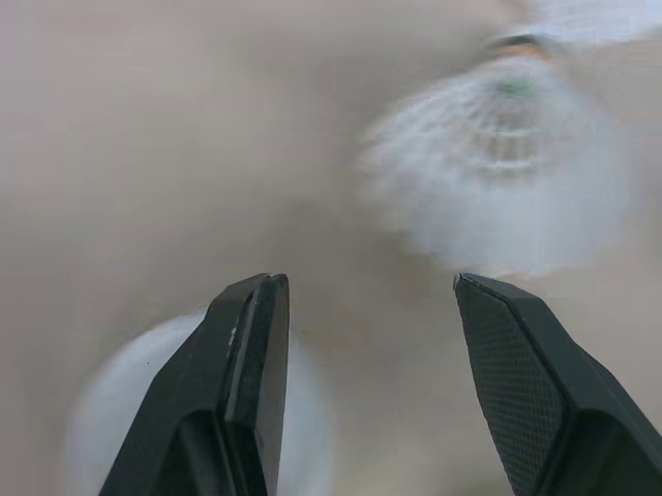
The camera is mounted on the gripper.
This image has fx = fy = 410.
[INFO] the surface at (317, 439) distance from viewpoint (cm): 8.5
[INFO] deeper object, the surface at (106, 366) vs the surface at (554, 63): surface at (554, 63)
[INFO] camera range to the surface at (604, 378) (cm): 6.1
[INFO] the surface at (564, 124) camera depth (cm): 13.2
